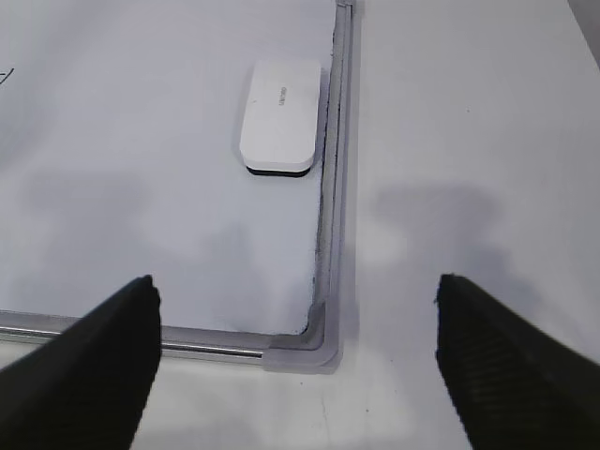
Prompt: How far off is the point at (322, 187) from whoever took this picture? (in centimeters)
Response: Its depth is about 37.7 centimeters.

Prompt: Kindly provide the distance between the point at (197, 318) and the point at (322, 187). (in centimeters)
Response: Roughly 14.1 centimeters.

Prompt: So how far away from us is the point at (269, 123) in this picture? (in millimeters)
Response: 381 millimeters, roughly.

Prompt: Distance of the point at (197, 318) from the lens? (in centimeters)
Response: Somewhere near 31.6 centimeters.

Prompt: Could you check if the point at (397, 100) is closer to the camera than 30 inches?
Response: Yes.

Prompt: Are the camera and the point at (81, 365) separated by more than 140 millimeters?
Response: No.

